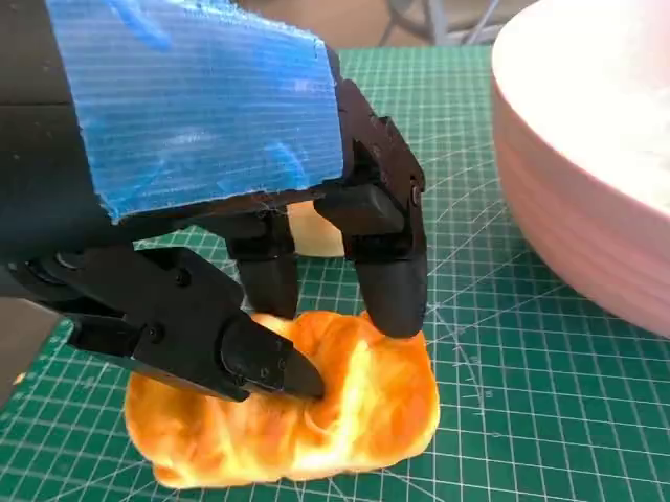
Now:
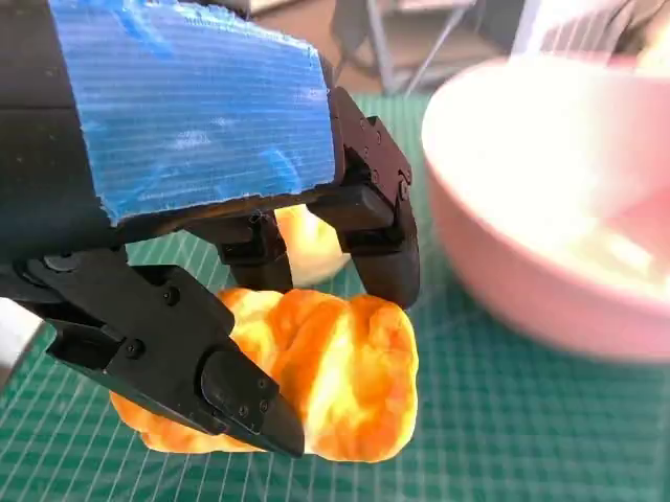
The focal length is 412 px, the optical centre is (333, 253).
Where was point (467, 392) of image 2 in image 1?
[544, 384]
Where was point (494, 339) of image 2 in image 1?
[577, 322]
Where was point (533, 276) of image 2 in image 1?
[657, 242]
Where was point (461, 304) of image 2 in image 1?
[534, 280]
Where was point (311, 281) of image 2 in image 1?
hidden
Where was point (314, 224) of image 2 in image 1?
hidden
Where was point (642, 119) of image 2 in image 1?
out of view
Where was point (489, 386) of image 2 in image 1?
[572, 379]
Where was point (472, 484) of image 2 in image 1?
[553, 500]
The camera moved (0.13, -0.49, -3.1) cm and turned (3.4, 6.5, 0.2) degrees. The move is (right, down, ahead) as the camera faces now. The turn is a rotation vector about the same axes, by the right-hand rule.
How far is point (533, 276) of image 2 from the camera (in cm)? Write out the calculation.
In image 1: (657, 242)
Lens distortion: small
Corrected for the turn = (657, 242) rotated by (-3.4, -6.5, -0.2) degrees = (587, 265)
Disparity in x = 587 - 533 = 54 px
Pixels from centre = 587 - 333 = 254 px
Depth = (focal length · move right - pixels from centre · move ahead) / disparity = (412 · 0.13 - 254 · (-3.1)) / 54 = (53.56 - (-787.4)) / 54 = 840.96 / 54 = 15.6 cm
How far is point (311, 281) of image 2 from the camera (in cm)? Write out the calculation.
In image 1: hidden, so can't triangulate
Depth ≈ 25.3 cm
